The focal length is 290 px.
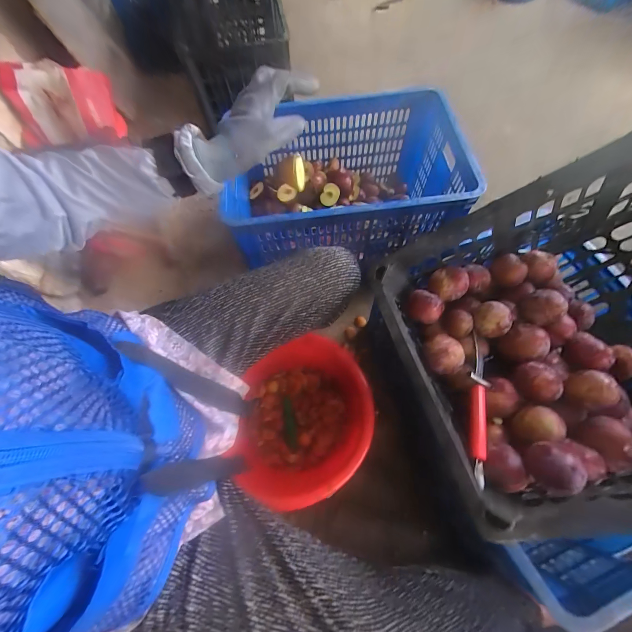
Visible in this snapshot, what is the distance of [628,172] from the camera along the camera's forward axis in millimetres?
333

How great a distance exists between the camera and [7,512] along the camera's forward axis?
0.127 m

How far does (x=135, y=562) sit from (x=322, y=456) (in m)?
0.364

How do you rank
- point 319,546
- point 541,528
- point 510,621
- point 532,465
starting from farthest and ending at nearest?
point 510,621 → point 319,546 → point 532,465 → point 541,528

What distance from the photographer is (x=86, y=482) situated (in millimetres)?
160

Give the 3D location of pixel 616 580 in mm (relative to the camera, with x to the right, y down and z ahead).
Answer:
(371, 327, 356)

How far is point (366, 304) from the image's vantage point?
0.831 meters

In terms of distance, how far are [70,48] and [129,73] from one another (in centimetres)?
48.8

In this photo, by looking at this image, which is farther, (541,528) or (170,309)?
(170,309)

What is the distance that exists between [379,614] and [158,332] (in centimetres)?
44.3

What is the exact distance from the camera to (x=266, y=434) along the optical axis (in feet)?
2.058

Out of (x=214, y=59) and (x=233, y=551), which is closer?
(x=233, y=551)

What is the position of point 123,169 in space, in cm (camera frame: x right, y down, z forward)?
(-20.2, -15.4, 30.3)

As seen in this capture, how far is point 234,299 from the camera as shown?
1.355ft

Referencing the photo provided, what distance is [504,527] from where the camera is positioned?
0.284m

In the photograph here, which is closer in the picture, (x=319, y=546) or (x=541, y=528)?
(x=541, y=528)

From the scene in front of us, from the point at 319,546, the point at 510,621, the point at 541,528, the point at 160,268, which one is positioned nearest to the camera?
the point at 541,528

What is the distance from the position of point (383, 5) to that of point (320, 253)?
1921 mm

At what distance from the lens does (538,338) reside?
1.326ft

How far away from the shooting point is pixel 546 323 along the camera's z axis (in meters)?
0.420

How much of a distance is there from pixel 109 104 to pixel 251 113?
0.838 m

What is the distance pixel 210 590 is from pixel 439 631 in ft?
0.971

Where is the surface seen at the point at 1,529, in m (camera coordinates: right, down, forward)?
(-0.136, 0.093, 0.125)
